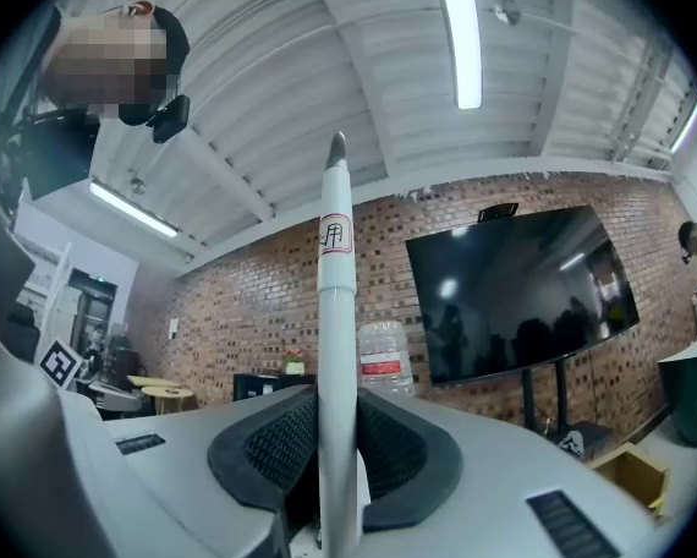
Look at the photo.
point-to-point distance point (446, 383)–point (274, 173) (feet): 7.6
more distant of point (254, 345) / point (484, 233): point (254, 345)
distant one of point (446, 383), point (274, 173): point (274, 173)
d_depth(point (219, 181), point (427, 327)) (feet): 2.5
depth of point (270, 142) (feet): 4.8
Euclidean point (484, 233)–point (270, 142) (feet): 6.3
